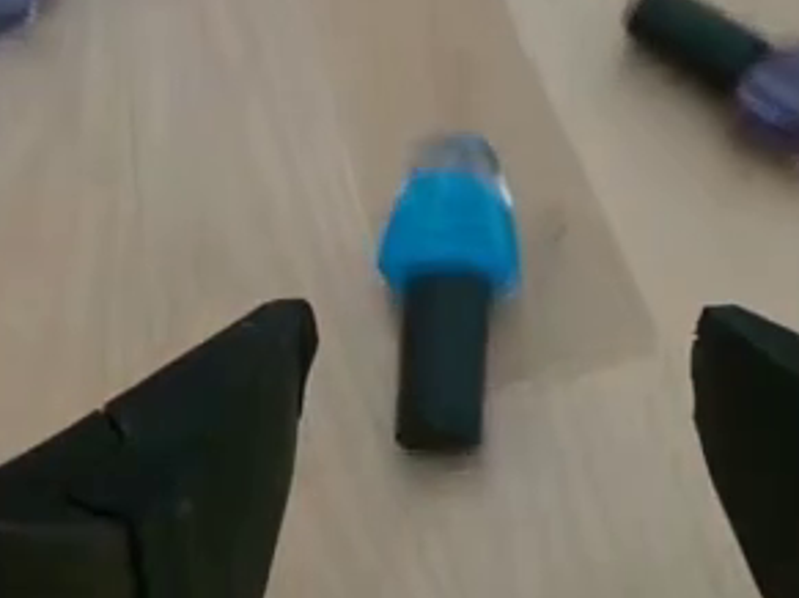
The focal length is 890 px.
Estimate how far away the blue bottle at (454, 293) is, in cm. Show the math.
Actual size ~ 2.0 cm
Opposite edges: (396, 293), (506, 293)
Size in pixels = 506 - 396 = 110 px
Distance = focal length * actual size / size in pixels = 890 * 2.0 / 110 = 16.2 cm
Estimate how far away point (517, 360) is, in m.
0.17
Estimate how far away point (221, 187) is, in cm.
19.1
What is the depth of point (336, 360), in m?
0.17
